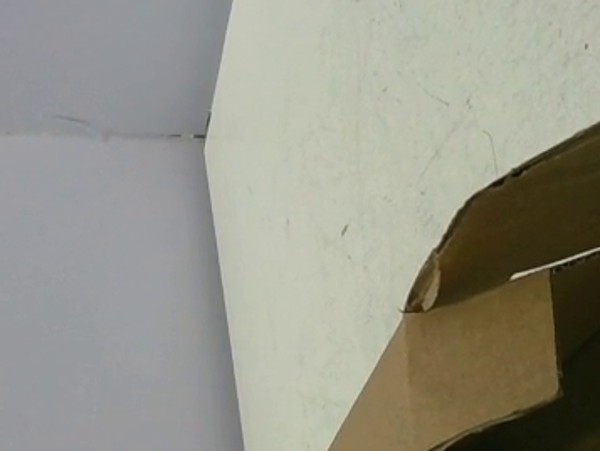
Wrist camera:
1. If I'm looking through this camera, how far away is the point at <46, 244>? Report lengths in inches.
Approximately 31.5 in.
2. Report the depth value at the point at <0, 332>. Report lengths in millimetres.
Around 737 mm.
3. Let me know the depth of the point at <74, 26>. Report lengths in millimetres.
Depth: 721 mm.
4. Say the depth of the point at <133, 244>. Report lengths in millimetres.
Approximately 826 mm.
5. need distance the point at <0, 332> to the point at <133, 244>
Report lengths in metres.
They're about 0.180 m apart.
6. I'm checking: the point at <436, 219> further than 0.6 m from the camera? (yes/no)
No.
